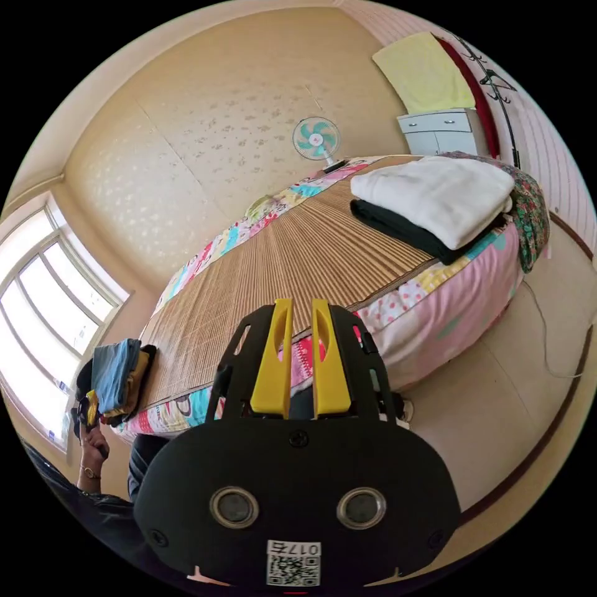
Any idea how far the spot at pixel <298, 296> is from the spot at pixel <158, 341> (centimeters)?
around 78.9 centimeters
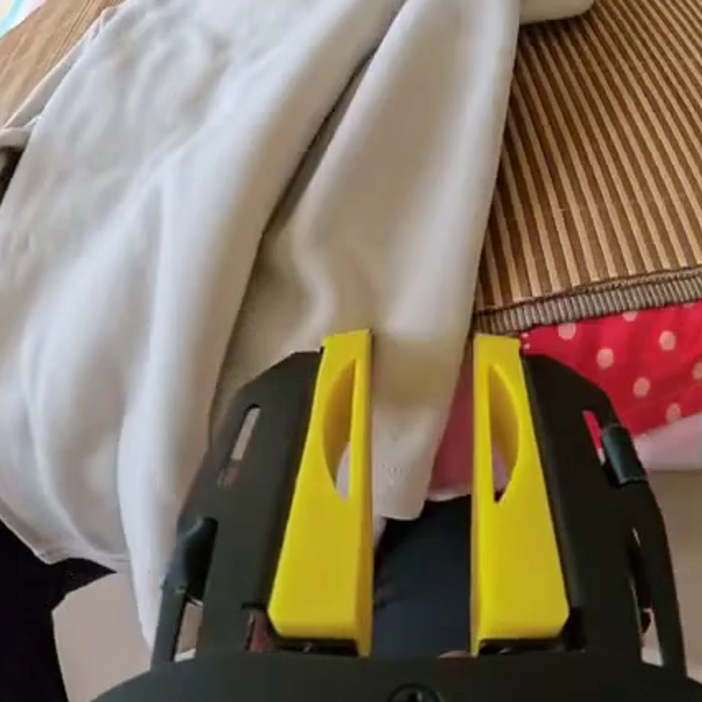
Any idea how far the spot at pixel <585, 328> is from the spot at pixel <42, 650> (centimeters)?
around 60.2 centimeters
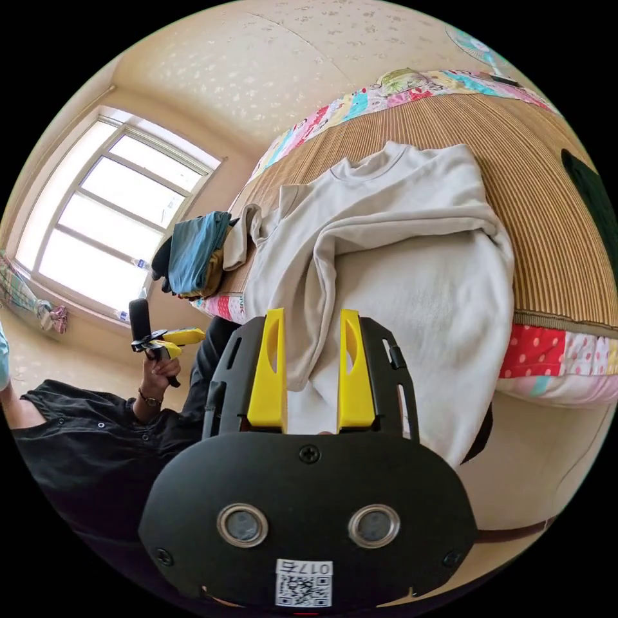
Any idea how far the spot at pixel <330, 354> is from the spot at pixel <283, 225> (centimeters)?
around 32.2 centimeters
